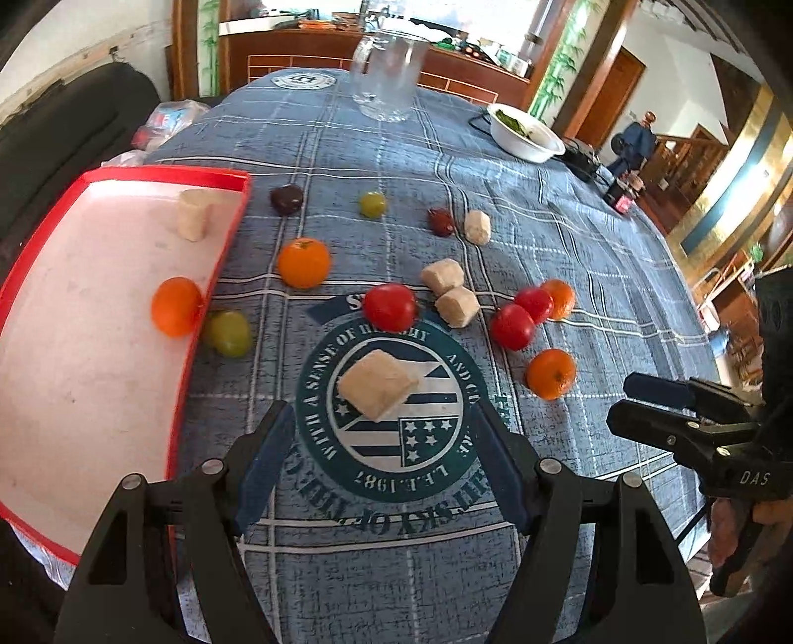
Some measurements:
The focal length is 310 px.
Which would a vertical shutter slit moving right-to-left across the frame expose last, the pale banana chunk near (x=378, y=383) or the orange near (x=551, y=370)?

the pale banana chunk

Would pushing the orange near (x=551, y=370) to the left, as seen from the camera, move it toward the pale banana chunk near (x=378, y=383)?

yes

